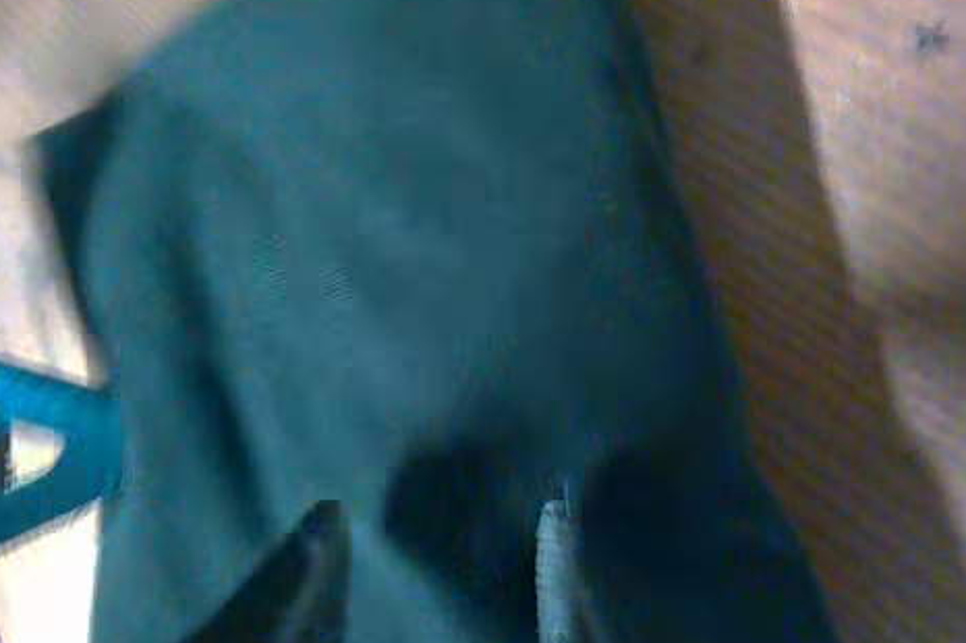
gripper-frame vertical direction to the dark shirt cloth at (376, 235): Up.
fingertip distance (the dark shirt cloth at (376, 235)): 7.5 centimetres.
